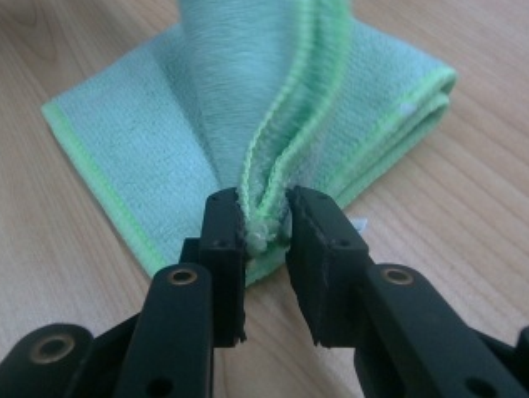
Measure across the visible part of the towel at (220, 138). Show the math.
True size ≈ 12.5 cm
Endpoints: (114, 222), (364, 25)
Apparent size = sqrt((364 - 114)^2 + (222 - 25)^2) = 318 px
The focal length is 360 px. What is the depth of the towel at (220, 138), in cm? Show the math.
Depth = focal length * true size / apparent size = 360 * 12.5 / 318 = 14.2 cm
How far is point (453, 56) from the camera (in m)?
0.158
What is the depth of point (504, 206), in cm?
12.4
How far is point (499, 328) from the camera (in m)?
0.107
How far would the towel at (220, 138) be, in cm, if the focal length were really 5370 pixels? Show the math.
Depth = focal length * true size / apparent size = 5370 * 12.5 / 318 = 211.1 cm
